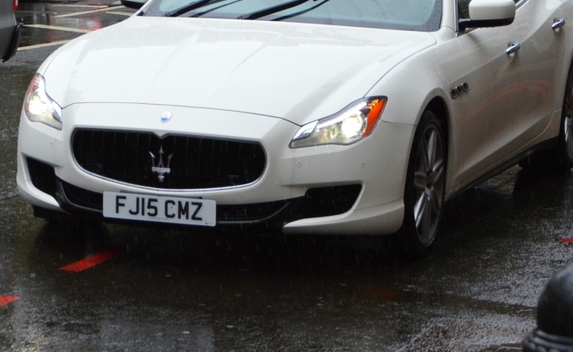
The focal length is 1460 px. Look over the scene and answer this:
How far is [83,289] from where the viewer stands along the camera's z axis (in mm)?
5972

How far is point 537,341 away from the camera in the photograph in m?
2.47

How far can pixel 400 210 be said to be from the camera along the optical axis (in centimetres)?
626

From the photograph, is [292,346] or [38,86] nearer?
[292,346]

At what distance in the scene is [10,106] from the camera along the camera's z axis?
35.9 ft

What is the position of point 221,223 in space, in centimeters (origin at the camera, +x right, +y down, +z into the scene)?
(-27, 20, 609)

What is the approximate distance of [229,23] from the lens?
7155 millimetres

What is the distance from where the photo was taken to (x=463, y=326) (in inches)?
221

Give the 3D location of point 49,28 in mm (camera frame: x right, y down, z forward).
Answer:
(-2734, -1702, 16724)

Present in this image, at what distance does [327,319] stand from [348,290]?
1.49 feet

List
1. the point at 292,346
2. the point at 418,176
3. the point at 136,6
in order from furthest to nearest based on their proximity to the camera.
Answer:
the point at 136,6 → the point at 418,176 → the point at 292,346

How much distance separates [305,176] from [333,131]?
9.1 inches

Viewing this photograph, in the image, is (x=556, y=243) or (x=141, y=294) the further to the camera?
(x=556, y=243)

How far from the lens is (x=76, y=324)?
5.48 metres

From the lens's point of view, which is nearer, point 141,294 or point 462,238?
point 141,294

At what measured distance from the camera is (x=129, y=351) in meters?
5.17

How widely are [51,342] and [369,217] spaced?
157 centimetres

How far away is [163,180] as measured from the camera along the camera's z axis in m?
6.11

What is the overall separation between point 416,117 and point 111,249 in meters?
1.51

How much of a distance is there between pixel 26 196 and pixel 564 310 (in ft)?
14.4

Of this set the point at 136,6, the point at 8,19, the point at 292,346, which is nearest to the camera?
the point at 292,346

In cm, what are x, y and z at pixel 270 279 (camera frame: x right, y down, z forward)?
(-7, 44, 621)

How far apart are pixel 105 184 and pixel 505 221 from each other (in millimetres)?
2313
